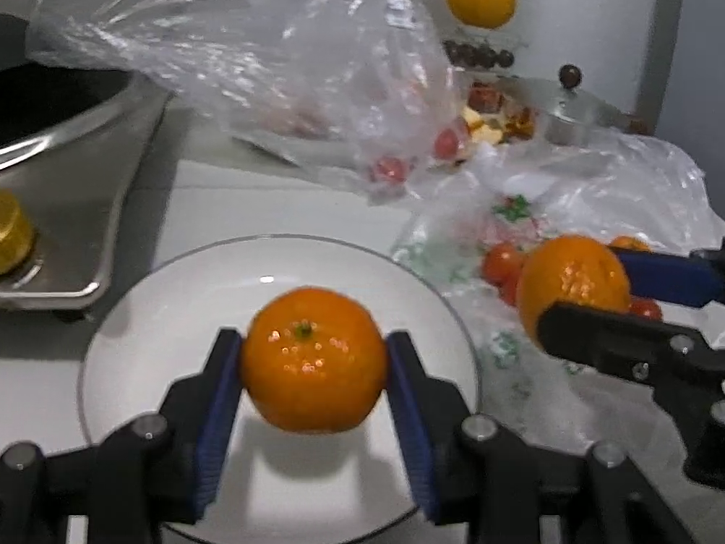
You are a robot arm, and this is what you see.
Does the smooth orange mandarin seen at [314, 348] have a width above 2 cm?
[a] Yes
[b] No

a

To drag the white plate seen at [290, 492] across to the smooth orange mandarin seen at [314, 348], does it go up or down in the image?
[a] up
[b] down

a

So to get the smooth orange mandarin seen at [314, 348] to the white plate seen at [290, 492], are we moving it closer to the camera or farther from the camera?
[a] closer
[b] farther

b

